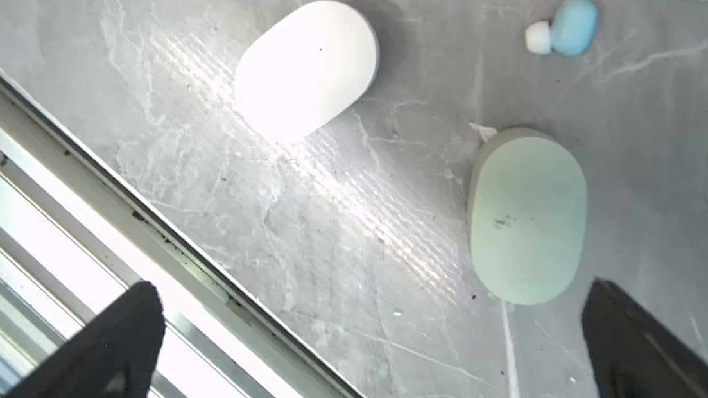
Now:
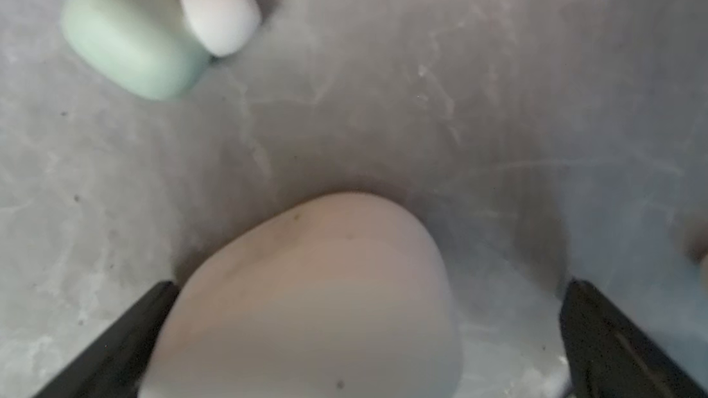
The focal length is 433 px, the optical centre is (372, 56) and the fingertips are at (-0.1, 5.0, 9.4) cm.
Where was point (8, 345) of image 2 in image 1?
[167, 132]
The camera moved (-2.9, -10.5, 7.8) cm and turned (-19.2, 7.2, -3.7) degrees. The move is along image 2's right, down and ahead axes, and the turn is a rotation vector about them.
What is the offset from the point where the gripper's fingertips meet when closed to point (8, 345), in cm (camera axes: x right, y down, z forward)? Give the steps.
Same point in image 1: (167, 132)
Lens distortion: small
Without the rotation = (167, 132) rotated by (19.2, -7.2, 3.7) degrees = (95, -31)
Shift in y = -31 - 345 = -376 px
Pixels from centre = -31 - 56 = -87 px
Depth = (focal length · move down - pixels from centre · move ahead) / shift = (433 · (-10.5) - (-87) · 7.8) / (-376) = (-4546.5 - (-678.6)) / (-376) = -3867.9 / (-376) = 10.3 cm
Right of the camera ≈ -8.7 cm
Down from the camera ≈ 6.5 cm
Offset = (right, down, depth) - fingertips = (-8.7, 6.5, 10.3) - (-0.1, 5.0, 9.4) = (-8.6, 1.5, 0.9) cm
Between the fingers? no
